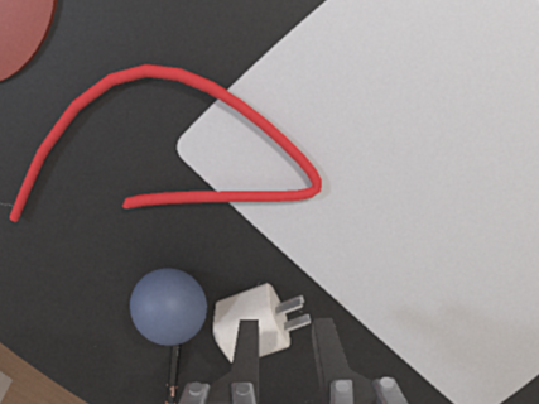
if the hand moves 20 millimetres straight ahead, does it still fall short of the charger at [260, 308]
Yes or no? -> Yes.
How far is the pencil at [172, 380] beyond where the jaws currently end, along the gripper axis? Roughly is fine. -> 63 millimetres.
How much should the claw move across and up or down to aim at the pencil at [172, 380]? Roughly is fine. -> Left by 74 millimetres and down by 107 millimetres.
In this wrist-cam shot, is the charger at [260, 308] on the left or the right side of the fingers? -> Left.
